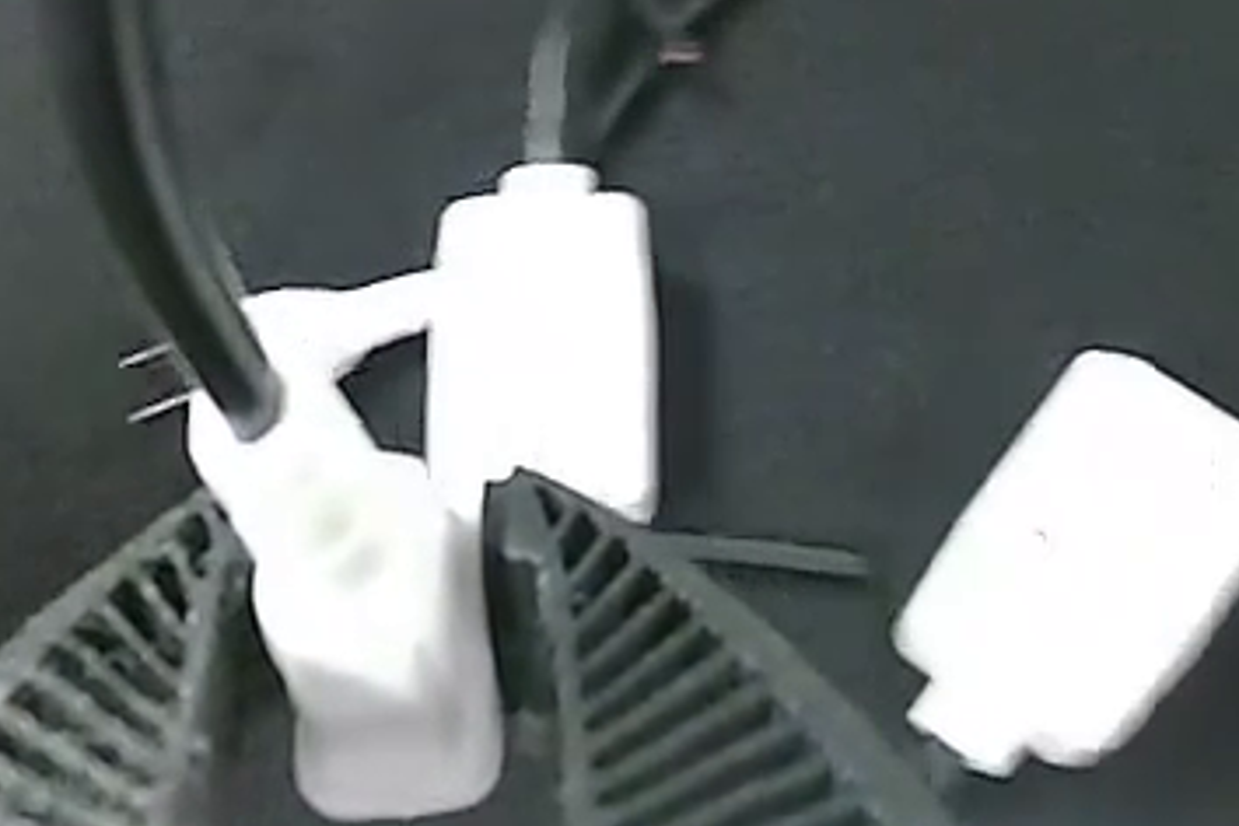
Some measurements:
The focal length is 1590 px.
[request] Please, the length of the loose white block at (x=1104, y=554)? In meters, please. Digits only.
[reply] 0.057
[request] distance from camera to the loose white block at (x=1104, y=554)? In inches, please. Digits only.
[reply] 8.1
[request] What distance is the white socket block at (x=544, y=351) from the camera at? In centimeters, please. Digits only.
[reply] 22.9
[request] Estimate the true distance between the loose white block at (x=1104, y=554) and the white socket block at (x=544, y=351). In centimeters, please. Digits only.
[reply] 7.9
